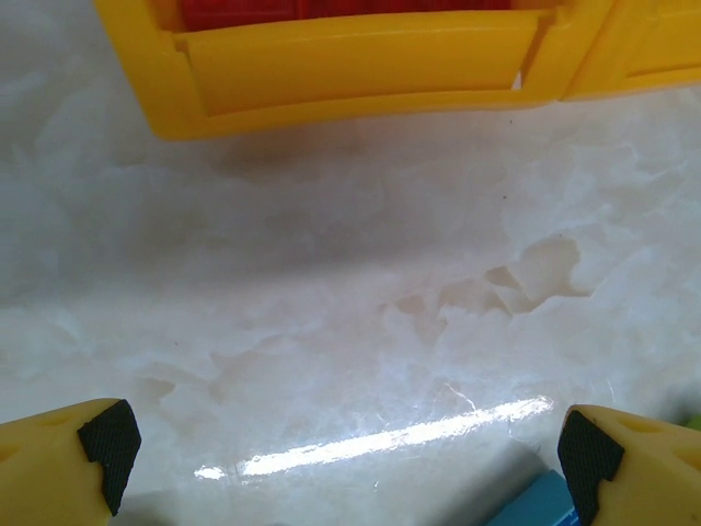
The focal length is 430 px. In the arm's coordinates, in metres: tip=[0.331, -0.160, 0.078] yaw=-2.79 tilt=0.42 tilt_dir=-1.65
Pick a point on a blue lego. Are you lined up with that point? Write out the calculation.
Blue lego: pixel (543, 504)
Going straight down, the gripper lands at: (313, 347)
Gap right in the picture ≈ 0.086 m
Gap up in the picture ≈ -0.061 m
Picture right, in the arm's axes = (cos(yaw), sin(yaw)) = (cos(-2.79), sin(-2.79)) = (-0.939, -0.344)
Picture up, in the arm's axes = (-sin(yaw), cos(yaw)) = (0.344, -0.939)
Move = gap right · picture right + gap up · picture up = 0.086 · (-0.939, -0.344) + (-0.061) · (0.344, -0.939) = (-0.102, 0.028) m
Goal = tip + move = (0.331, -0.160) + (-0.102, 0.028) = (0.229, -0.132) m
Length of the move = √((-0.102)² + 0.028²) = 0.106 m
Lined up (within 0.02 m)? 0.106 ≥ 0.02, so no
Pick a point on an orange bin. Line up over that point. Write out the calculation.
Orange bin: pixel (264, 73)
Going straight down, the gripper lands at: (313, 347)
Gap right in the picture ≈ -0.017 m
Gap up in the picture ≈ 0.082 m
Picture right, in the arm's axes = (cos(yaw), sin(yaw)) = (cos(-2.79), sin(-2.79)) = (-0.939, -0.344)
Picture up, in the arm's axes = (-sin(yaw), cos(yaw)) = (0.344, -0.939)
Move = gap right · picture right + gap up · picture up = -0.017 · (-0.939, -0.344) + 0.082 · (0.344, -0.939) = (0.044, -0.071) m
Goal = tip + move = (0.331, -0.160) + (0.044, -0.071) = (0.375, -0.231) m
Length of the move = √(0.044² + (-0.071)²) = 0.084 m
Lined up before moving (within 0.02 m)? 0.084 ≥ 0.02, so no
